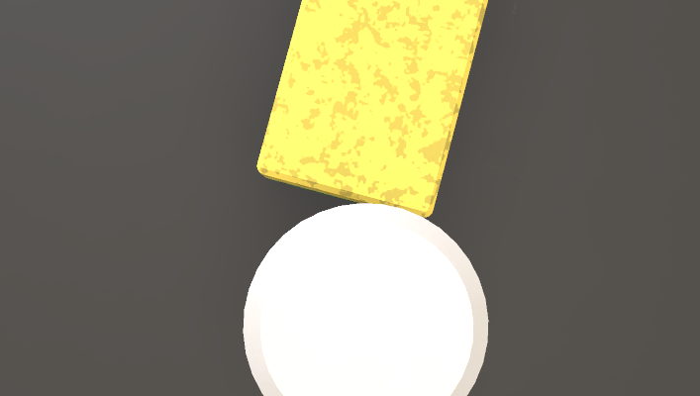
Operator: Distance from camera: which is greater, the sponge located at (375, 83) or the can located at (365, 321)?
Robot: the sponge
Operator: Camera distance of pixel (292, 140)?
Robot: about 27.2 centimeters
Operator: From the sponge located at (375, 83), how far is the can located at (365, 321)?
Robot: about 12.9 centimeters
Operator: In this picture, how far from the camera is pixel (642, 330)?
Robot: about 29.9 centimeters
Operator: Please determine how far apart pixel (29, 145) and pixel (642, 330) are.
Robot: about 24.6 centimeters
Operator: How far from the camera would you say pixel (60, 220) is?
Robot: about 29.4 centimeters
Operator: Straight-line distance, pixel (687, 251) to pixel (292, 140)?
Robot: about 16.0 centimeters
